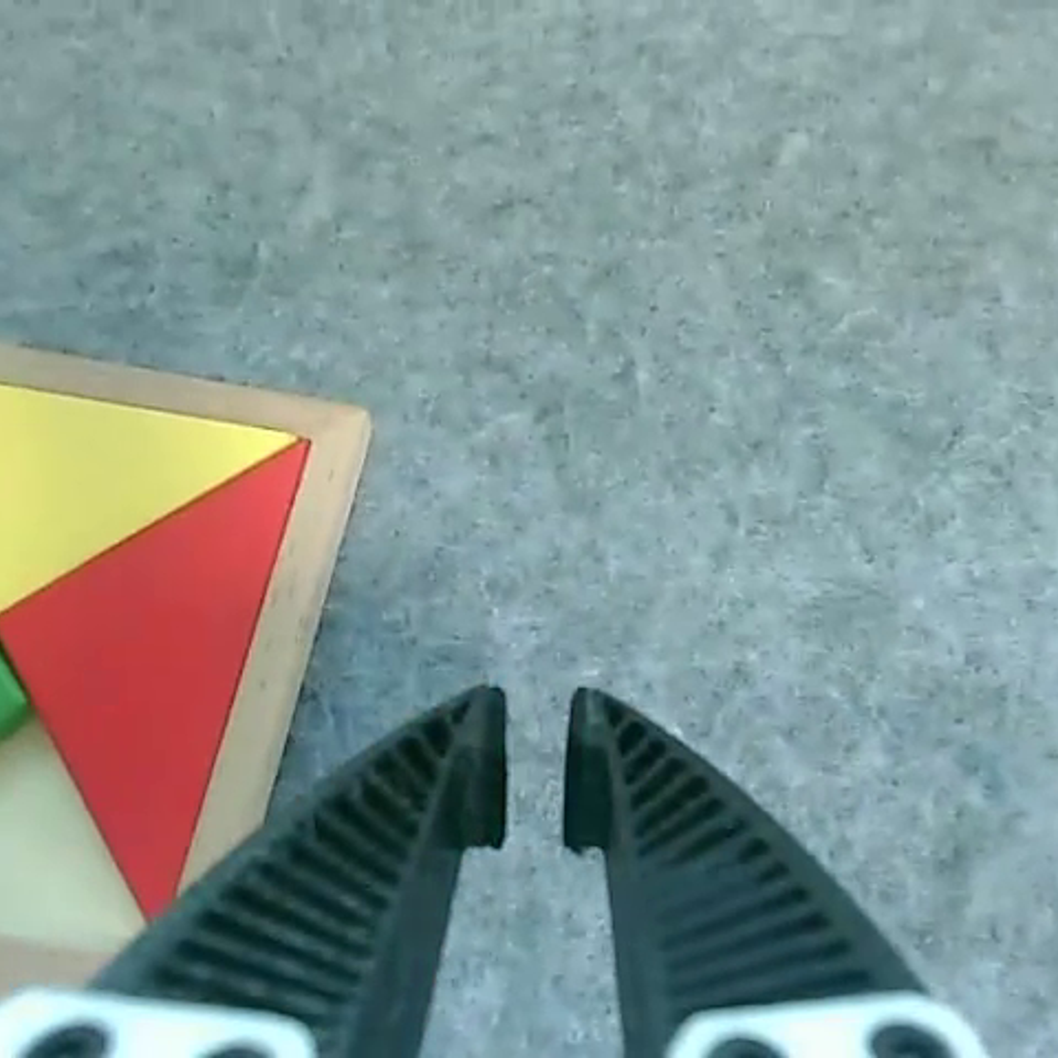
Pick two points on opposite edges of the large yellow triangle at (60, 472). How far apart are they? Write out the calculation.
Real size: about 4.0 cm
Edge pixels: (41, 587), (73, 398)
Apparent size = sqrt((73 - 41)^2 + (587 - 398)^2) = 192 px
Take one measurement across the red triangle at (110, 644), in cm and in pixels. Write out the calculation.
Real size: about 4.7 cm
Edge pixels: (3, 612), (237, 683)
Apparent size = sqrt((237 - 3)^2 + (683 - 612)^2) = 245 px
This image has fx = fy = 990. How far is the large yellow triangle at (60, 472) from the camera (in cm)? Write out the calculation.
Distance from the camera = focal length * real size / apparent size = 990 * 4.0 / 192 = 20.6 cm
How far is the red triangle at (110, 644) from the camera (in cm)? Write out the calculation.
Distance from the camera = focal length * real size / apparent size = 990 * 4.7 / 245 = 19.0 cm
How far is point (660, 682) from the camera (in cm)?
19.6
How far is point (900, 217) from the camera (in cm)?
23.5
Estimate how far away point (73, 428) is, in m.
0.204
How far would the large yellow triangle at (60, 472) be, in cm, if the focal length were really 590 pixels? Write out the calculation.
Distance from the camera = focal length * real size / apparent size = 590 * 4.0 / 192 = 12.3 cm
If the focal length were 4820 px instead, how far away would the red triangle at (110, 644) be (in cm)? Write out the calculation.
Distance from the camera = focal length * real size / apparent size = 4820 * 4.7 / 245 = 92.5 cm
